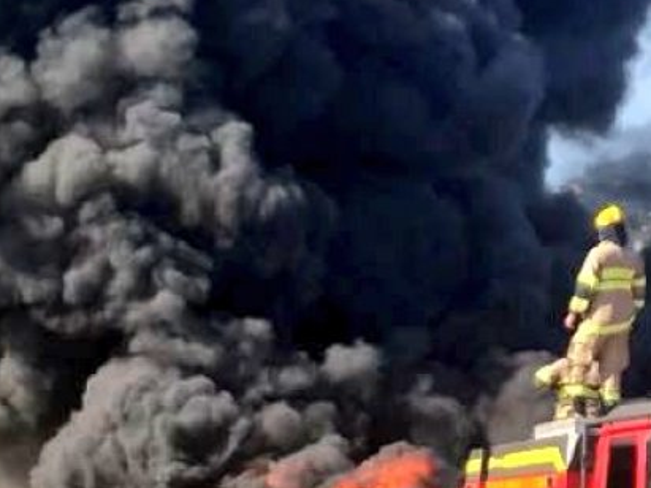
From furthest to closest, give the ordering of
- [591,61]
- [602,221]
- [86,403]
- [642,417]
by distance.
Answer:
[591,61] > [86,403] > [602,221] > [642,417]

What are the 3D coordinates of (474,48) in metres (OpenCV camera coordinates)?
(3.39, -4.47, 40.89)

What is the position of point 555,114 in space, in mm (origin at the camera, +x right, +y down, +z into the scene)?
(6235, -3507, 48741)

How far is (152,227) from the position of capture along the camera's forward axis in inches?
1425

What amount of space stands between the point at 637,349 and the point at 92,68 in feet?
46.7

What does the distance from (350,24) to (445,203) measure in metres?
4.56

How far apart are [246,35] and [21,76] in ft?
15.9

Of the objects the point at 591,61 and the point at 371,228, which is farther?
the point at 591,61

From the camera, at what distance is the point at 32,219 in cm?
3644

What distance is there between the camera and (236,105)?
3883cm

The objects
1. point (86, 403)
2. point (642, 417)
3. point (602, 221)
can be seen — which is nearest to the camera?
point (642, 417)

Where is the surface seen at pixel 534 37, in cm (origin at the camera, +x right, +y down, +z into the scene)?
(557, -551, 4785)

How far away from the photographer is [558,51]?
48.4 meters

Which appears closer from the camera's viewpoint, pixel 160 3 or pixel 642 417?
pixel 642 417

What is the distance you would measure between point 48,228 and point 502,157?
11.9m

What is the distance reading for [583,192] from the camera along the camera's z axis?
170 feet

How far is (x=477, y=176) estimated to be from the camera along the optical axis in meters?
41.6

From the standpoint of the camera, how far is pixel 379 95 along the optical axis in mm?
39594

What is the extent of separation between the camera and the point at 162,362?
3460 cm

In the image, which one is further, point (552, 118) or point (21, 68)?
point (552, 118)

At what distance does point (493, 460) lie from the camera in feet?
50.3

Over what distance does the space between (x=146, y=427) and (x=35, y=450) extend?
5.98 metres

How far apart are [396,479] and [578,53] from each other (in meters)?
21.0
